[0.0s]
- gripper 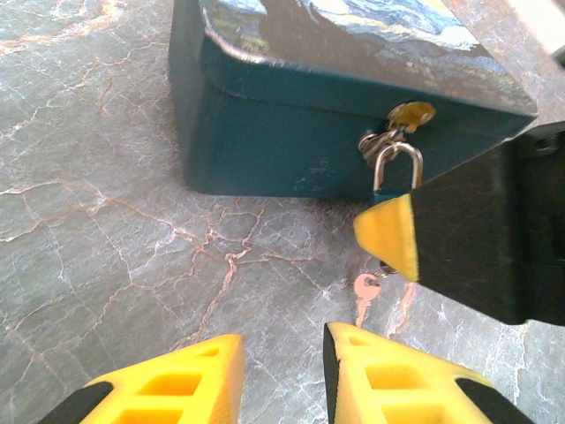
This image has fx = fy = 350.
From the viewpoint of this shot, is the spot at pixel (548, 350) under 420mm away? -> yes
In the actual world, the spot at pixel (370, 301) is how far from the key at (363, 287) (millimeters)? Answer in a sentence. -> The actual distance between the spot at pixel (370, 301) and the key at (363, 287) is close to 8mm.
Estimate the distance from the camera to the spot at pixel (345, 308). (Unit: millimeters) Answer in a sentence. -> In camera coordinates, the spot at pixel (345, 308) has a depth of 184mm.
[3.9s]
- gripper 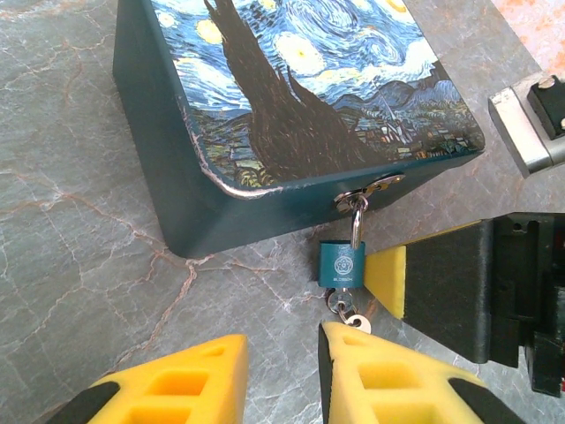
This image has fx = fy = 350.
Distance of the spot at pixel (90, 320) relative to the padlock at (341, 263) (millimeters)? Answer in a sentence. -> Taking depth into account, the padlock at (341, 263) and the spot at pixel (90, 320) are 119mm apart.
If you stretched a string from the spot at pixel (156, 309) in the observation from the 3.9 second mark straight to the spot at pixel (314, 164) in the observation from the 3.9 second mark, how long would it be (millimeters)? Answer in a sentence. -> The real-world distance between the spot at pixel (156, 309) in the observation from the 3.9 second mark and the spot at pixel (314, 164) in the observation from the 3.9 second mark is approximately 93mm.
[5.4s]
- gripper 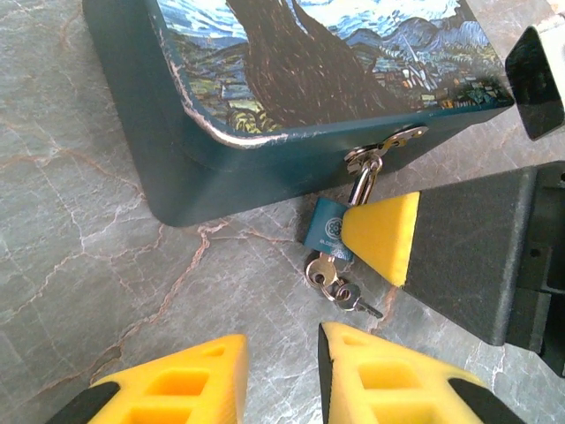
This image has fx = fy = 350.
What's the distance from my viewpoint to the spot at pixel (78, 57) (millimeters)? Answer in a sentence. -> The photo places the spot at pixel (78, 57) at a depth of 153mm.
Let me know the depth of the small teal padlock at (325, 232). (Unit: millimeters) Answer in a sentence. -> The distance from the camera to the small teal padlock at (325, 232) is 160mm.
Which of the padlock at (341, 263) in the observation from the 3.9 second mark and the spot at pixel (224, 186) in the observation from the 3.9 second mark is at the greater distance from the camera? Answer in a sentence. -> Depth comparison of the padlock at (341, 263) in the observation from the 3.9 second mark and the spot at pixel (224, 186) in the observation from the 3.9 second mark: the farther is the padlock at (341, 263) in the observation from the 3.9 second mark.
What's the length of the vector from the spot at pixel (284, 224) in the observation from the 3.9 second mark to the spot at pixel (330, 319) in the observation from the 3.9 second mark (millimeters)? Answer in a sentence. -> A straight line from the spot at pixel (284, 224) in the observation from the 3.9 second mark to the spot at pixel (330, 319) in the observation from the 3.9 second mark would be 62mm long.
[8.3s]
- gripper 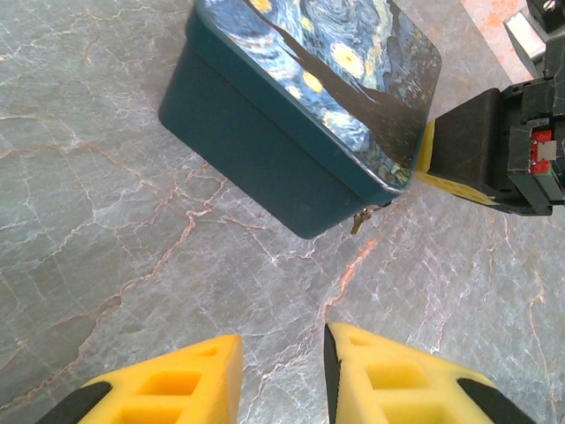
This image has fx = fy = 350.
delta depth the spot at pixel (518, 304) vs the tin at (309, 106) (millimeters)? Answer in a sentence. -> In this image, the spot at pixel (518, 304) is behind the tin at (309, 106) by roughly 170mm.
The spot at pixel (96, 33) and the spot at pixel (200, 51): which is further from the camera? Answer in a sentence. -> Of the spot at pixel (96, 33) and the spot at pixel (200, 51), the one sitting further away is the spot at pixel (96, 33).
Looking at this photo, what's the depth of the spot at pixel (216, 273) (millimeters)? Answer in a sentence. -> In camera coordinates, the spot at pixel (216, 273) has a depth of 180mm.
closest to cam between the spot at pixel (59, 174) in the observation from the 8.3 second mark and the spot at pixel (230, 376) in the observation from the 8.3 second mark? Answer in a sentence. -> Out of the spot at pixel (59, 174) in the observation from the 8.3 second mark and the spot at pixel (230, 376) in the observation from the 8.3 second mark, closest to the camera is the spot at pixel (230, 376) in the observation from the 8.3 second mark.
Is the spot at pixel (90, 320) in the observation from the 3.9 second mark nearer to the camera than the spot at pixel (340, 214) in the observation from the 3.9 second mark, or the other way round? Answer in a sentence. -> Depth-wise, of the spot at pixel (340, 214) in the observation from the 3.9 second mark and the spot at pixel (90, 320) in the observation from the 3.9 second mark, the nearer is the spot at pixel (90, 320) in the observation from the 3.9 second mark.
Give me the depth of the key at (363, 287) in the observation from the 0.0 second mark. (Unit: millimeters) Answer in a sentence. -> In camera coordinates, the key at (363, 287) in the observation from the 0.0 second mark has a depth of 194mm.
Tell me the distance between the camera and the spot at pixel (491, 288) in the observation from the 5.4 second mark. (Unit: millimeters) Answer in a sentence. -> The spot at pixel (491, 288) in the observation from the 5.4 second mark lies at roughly 112mm from the camera.
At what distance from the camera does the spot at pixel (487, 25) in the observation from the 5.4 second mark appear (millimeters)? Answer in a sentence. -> From the lens, the spot at pixel (487, 25) in the observation from the 5.4 second mark is about 386mm away.
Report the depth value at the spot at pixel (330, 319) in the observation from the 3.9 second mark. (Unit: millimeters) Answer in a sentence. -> The distance between the camera and the spot at pixel (330, 319) in the observation from the 3.9 second mark comes out to 190mm.
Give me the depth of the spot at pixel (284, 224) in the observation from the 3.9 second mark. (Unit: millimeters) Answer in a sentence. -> Seen from the camera, the spot at pixel (284, 224) in the observation from the 3.9 second mark lies at a depth of 169mm.
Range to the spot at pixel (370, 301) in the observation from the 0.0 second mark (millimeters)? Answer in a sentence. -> The spot at pixel (370, 301) in the observation from the 0.0 second mark is at a depth of 192mm.
